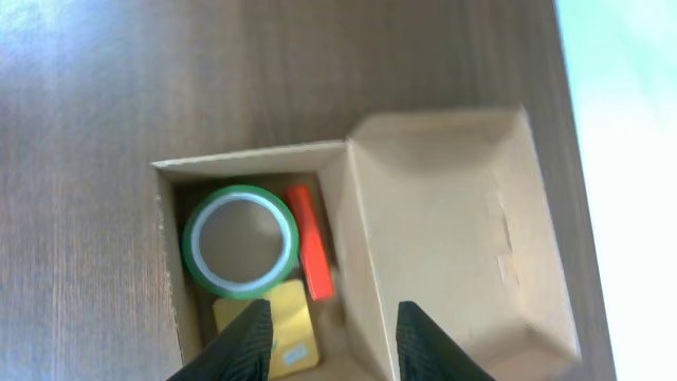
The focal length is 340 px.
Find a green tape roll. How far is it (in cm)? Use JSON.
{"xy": [234, 290], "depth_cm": 26.8}
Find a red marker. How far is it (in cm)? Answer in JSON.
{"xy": [313, 254], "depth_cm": 30.0}
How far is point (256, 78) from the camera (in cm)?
34.6
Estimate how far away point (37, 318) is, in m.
0.271
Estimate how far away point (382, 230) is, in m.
0.252
